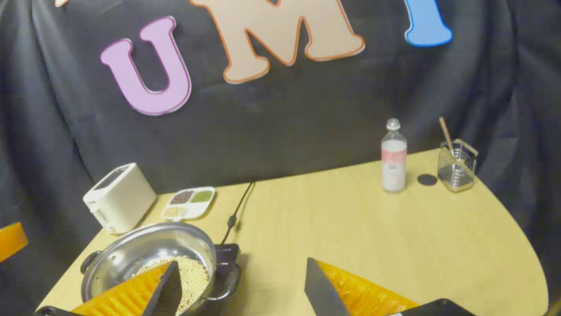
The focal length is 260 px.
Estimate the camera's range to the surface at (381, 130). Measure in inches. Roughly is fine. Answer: Approx. 26 inches
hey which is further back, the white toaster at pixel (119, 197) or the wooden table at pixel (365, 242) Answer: The white toaster
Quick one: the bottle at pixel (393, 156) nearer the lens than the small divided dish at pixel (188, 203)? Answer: Yes
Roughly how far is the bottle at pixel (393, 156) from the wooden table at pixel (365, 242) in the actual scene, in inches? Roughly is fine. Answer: Approx. 9 inches
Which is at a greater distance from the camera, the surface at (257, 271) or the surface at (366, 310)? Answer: The surface at (257, 271)
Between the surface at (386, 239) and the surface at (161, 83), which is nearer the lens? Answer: The surface at (386, 239)
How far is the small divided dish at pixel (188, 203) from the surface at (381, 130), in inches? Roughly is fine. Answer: Approx. 24 inches
